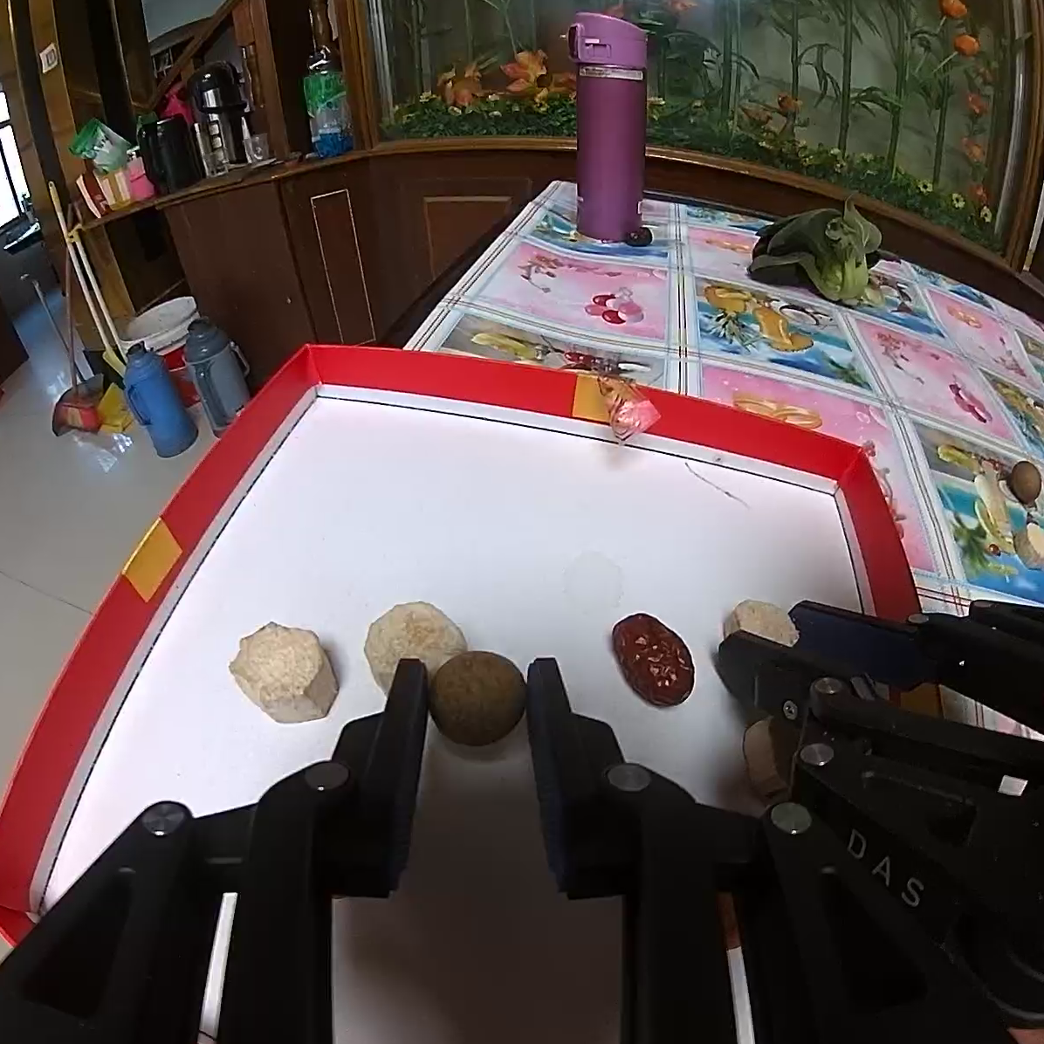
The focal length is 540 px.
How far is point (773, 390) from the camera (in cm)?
25.3
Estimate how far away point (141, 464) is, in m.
1.42
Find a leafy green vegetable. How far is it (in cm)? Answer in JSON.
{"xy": [828, 256], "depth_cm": 31.1}
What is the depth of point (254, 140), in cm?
108.0
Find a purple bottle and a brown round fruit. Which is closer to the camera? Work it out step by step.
Purple bottle: pixel (610, 133), depth ≈ 33.8 cm
Brown round fruit: pixel (479, 710), depth ≈ 11.8 cm
Depths: 11.8 < 33.8
Answer: brown round fruit
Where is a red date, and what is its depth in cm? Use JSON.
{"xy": [654, 670], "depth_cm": 13.7}
